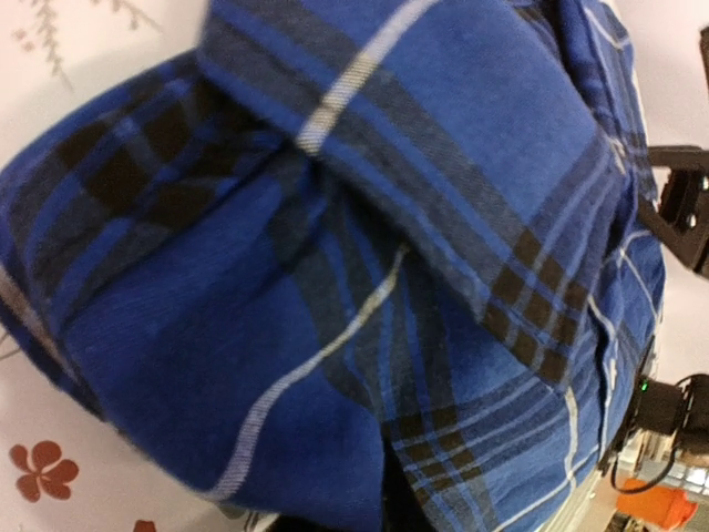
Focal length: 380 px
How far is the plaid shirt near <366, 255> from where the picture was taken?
7 cm
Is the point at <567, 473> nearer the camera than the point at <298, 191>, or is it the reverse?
the point at <298, 191>
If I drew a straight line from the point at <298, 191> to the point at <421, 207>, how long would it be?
2 cm
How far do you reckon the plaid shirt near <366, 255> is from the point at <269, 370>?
3 cm
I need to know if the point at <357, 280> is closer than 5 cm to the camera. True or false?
false
